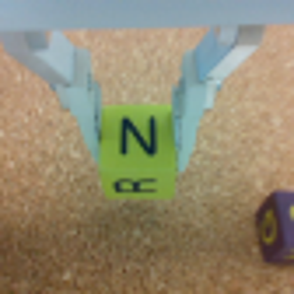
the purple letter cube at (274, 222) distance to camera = 21.9 centimeters
